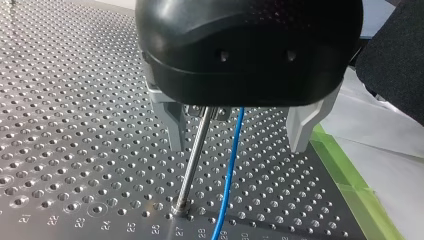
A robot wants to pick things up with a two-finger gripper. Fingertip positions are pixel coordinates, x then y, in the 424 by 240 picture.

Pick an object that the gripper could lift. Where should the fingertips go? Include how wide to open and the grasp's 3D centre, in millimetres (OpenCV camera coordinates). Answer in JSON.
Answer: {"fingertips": [[170, 139], [224, 161]], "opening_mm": 45, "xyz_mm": [-14, 16, 229]}

